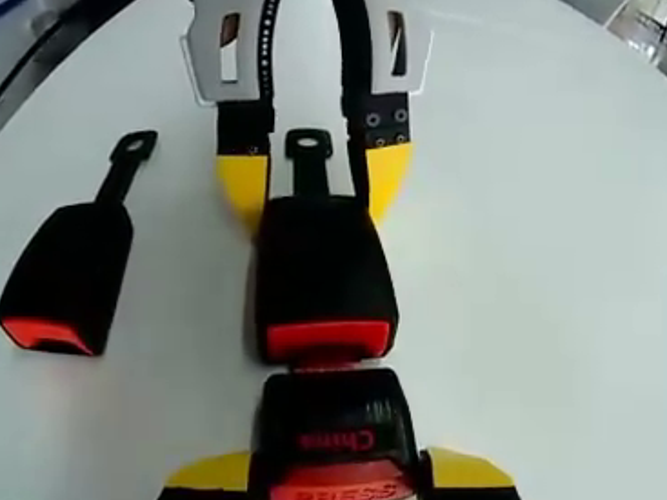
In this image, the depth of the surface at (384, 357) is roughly 15.3 cm.
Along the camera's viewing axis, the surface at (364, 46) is 13.7 cm out.
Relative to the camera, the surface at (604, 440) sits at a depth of 13.2 cm.
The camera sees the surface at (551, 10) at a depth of 65.1 cm.
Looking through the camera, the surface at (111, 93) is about 28.2 cm away.
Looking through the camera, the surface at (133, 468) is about 11.3 cm away.
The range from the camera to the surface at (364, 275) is 14.1 cm.
